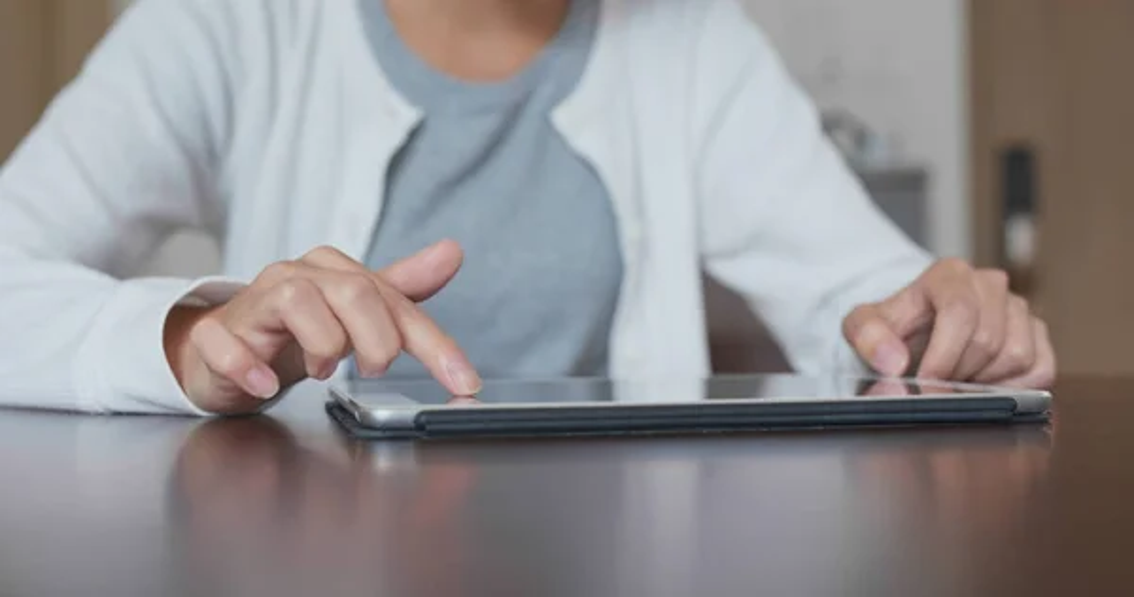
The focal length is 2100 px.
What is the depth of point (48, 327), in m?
0.89
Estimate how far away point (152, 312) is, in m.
0.85
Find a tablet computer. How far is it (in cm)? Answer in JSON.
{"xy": [673, 405], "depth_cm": 70.7}
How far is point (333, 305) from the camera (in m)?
0.76
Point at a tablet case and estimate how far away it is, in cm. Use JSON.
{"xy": [690, 420], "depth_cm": 70.8}
